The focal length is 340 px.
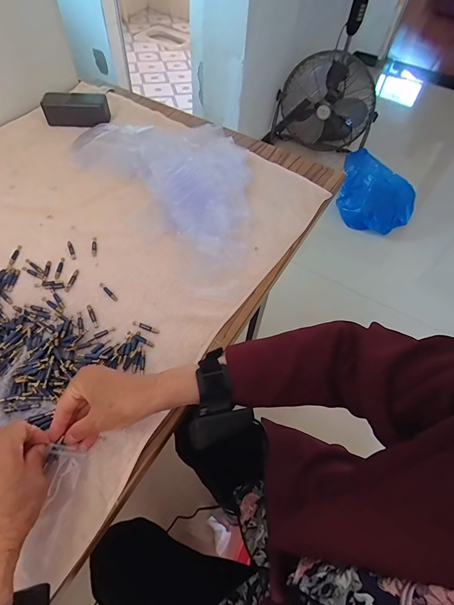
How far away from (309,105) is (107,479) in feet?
6.306

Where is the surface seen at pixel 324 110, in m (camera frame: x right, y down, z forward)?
(0.490, -0.968, 1.690)

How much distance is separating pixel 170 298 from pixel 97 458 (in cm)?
22.9

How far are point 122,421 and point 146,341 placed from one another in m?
0.131

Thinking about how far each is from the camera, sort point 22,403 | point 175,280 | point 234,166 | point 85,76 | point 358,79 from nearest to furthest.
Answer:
1. point 22,403
2. point 175,280
3. point 234,166
4. point 358,79
5. point 85,76

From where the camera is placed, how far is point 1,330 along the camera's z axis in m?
0.447

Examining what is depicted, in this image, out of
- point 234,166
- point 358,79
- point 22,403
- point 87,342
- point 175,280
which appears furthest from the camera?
point 358,79

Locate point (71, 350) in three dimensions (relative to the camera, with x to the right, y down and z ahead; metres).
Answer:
(-0.202, 0.062, 0.435)

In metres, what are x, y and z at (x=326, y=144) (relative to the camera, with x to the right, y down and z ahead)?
(0.598, -0.953, 2.020)

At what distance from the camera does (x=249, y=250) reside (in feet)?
1.817

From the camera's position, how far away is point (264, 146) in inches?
28.13

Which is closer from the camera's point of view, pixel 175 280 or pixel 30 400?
pixel 30 400

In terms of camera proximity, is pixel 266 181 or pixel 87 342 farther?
pixel 266 181

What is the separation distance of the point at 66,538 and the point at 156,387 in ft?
0.569

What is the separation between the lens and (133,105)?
77.7cm

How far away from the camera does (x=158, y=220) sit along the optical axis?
0.578 m

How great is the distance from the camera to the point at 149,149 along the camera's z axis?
2.124ft

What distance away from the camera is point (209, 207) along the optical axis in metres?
0.551

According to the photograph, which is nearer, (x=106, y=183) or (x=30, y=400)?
(x=30, y=400)

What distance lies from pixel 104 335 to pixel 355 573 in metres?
0.372

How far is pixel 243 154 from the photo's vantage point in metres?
0.656

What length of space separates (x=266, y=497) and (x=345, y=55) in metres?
1.820

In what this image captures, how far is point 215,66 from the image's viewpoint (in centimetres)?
141.9
